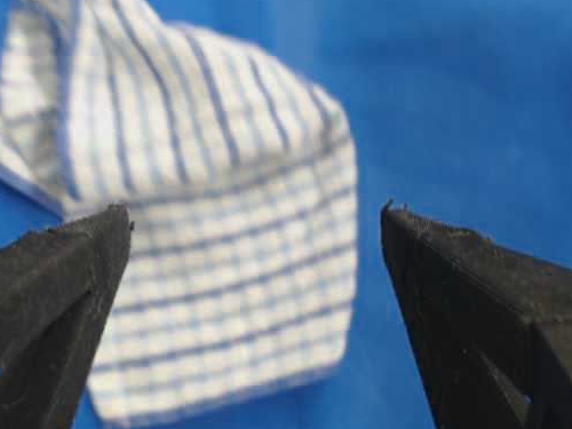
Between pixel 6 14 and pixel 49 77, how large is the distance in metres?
0.07

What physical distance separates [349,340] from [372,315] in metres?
0.02

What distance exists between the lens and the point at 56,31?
0.40 m

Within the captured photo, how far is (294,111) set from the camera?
1.186ft

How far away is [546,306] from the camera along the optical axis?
10.0cm

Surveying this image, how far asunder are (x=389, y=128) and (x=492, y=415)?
303mm

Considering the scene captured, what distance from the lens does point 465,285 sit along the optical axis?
0.374 ft

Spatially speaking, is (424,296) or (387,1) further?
(387,1)

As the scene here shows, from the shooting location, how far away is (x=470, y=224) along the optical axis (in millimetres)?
399

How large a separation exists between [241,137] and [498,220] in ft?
0.49

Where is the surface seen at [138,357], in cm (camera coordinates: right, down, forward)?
(-6.9, 6.7, 34.0)

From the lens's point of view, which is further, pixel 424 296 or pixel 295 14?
pixel 295 14

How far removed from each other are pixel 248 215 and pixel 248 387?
0.273ft

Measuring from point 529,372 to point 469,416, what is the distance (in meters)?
0.04

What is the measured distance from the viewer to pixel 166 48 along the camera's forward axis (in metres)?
0.37

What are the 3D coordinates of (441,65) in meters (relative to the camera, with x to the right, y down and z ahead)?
(0.091, -0.088, 0.433)

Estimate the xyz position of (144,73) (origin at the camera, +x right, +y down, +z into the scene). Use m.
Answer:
(-0.072, -0.072, 0.368)

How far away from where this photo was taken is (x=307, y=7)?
0.44 m

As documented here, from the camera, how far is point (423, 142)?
1.361 ft

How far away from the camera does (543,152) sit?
0.42m

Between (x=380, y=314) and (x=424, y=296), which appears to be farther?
(x=380, y=314)
